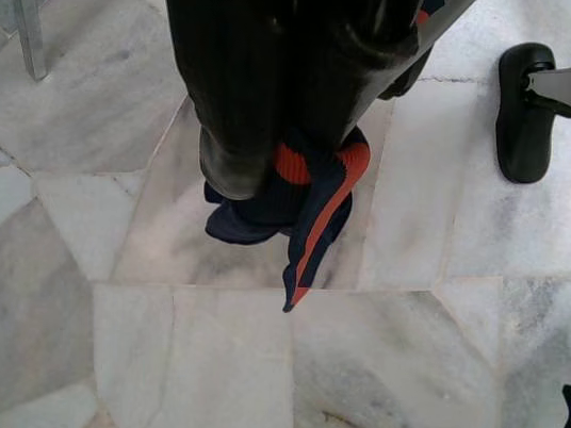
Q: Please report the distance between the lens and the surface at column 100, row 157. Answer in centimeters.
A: approximately 58.6 cm
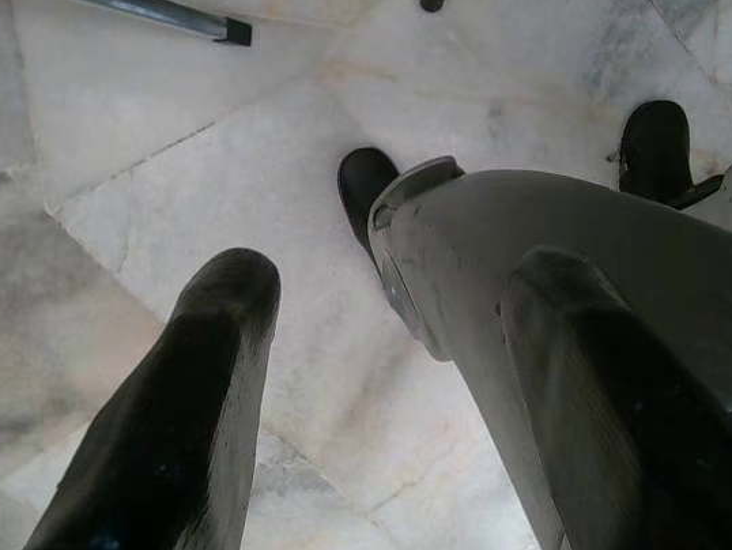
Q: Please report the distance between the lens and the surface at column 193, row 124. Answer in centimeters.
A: approximately 55.5 cm
